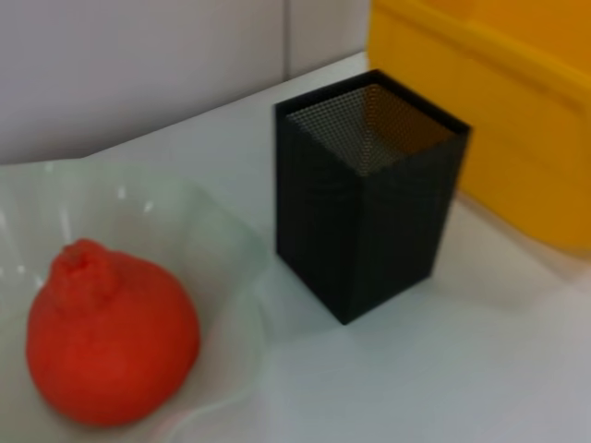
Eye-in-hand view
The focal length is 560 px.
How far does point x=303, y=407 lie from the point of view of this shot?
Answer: 28.9 cm
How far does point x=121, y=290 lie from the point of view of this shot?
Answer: 25.4 cm
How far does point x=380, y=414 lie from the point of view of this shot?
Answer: 28.7 cm
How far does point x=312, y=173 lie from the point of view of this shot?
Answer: 28.2 cm
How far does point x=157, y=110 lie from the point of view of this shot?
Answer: 46.5 cm
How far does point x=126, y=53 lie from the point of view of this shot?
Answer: 42.0 cm
